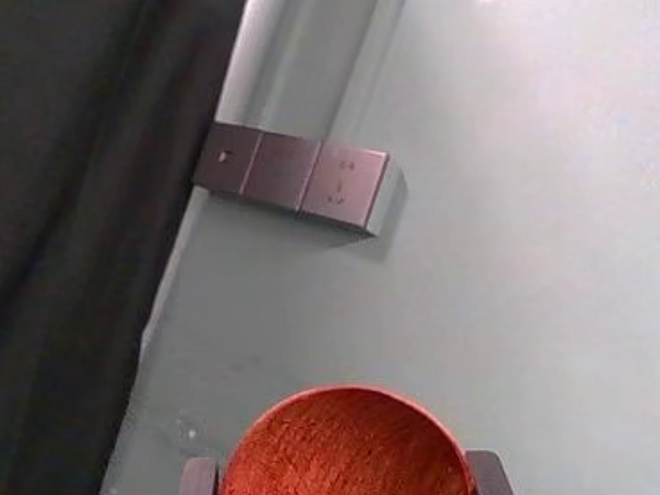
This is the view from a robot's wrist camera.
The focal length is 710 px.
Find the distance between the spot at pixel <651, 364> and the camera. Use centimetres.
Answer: The depth is 64.0 cm.
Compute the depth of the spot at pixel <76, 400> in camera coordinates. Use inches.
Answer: Estimated at 34.2 in.
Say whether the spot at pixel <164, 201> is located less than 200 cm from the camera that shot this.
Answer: yes
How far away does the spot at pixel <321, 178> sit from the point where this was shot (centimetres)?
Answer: That's 80.1 cm.
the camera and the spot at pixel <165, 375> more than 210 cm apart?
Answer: no
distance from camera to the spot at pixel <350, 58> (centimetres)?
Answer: That's 86.6 cm.
